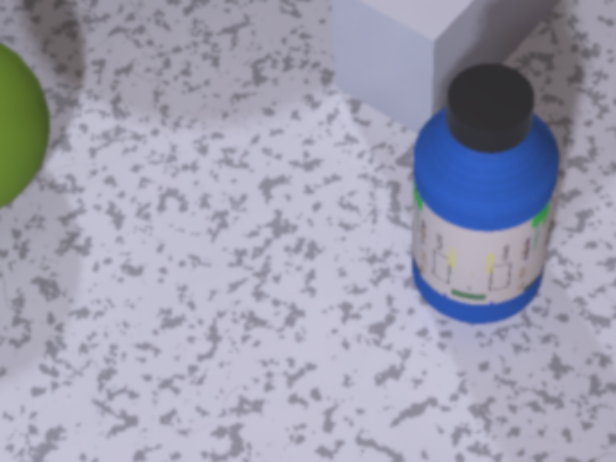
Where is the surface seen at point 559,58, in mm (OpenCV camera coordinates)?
(111, -76, 700)

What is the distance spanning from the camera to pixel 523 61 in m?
0.700

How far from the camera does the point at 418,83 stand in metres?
0.652

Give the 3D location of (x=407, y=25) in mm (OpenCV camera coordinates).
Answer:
(40, -82, 627)

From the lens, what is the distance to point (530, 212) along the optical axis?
0.570 metres

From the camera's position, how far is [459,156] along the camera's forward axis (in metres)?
0.558

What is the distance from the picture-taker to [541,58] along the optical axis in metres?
0.701

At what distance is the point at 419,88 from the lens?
2.145ft

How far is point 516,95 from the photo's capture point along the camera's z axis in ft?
1.801

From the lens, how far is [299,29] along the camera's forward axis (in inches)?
28.21
